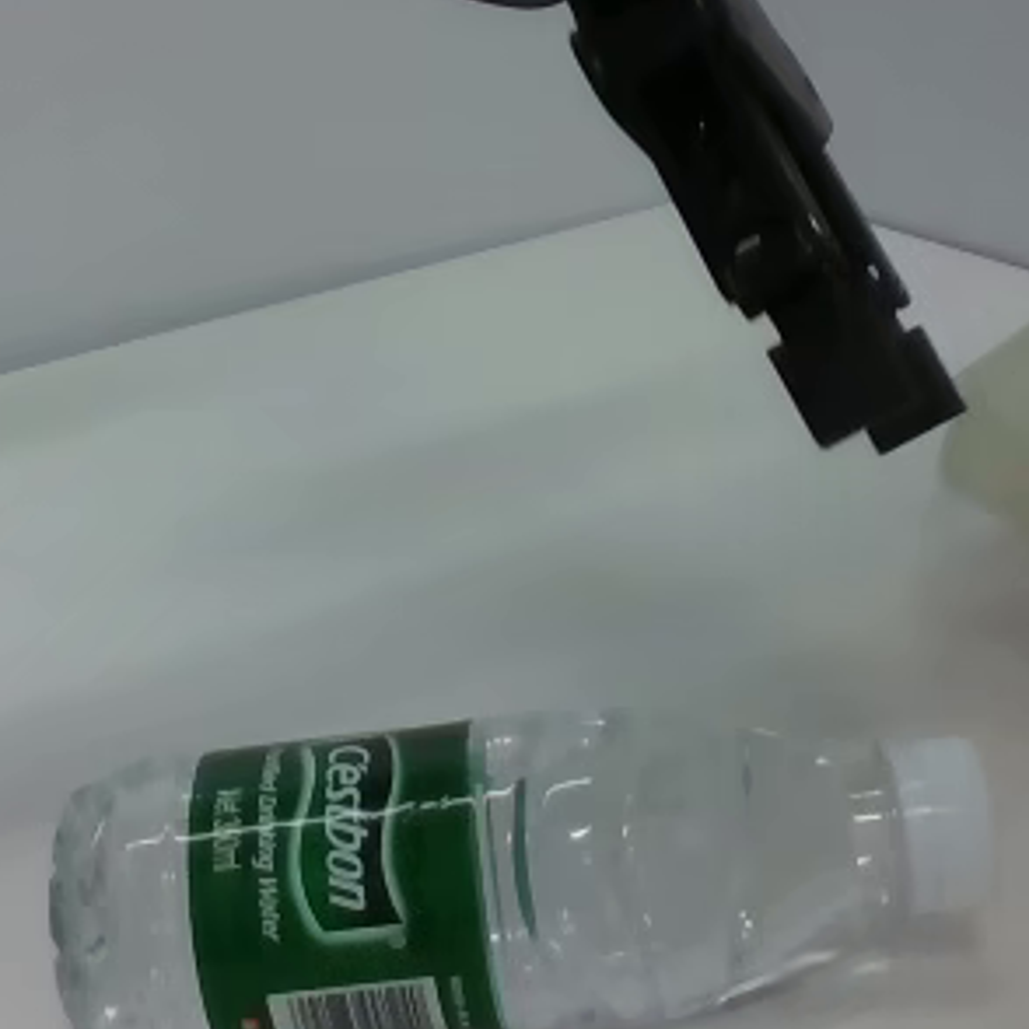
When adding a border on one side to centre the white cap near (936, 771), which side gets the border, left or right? right
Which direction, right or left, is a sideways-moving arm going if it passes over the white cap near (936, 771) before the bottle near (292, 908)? left
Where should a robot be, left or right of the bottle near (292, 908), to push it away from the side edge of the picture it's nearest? left
